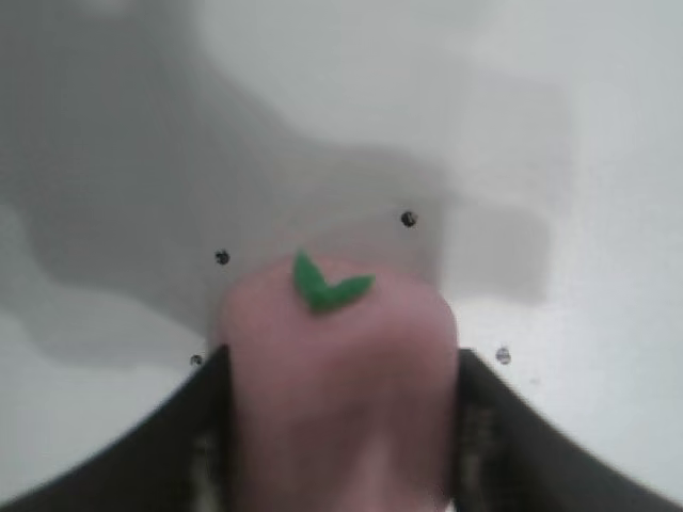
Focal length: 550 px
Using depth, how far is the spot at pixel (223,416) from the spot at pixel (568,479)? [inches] Roughly 2.2 inches.
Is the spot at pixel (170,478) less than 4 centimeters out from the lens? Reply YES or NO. NO
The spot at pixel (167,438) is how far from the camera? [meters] Roughly 0.081 meters from the viewpoint.
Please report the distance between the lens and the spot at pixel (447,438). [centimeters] I'd say 10.7 centimeters.
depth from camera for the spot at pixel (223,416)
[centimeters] Maybe 9.8 centimeters.
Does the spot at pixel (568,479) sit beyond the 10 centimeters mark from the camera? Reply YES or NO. NO
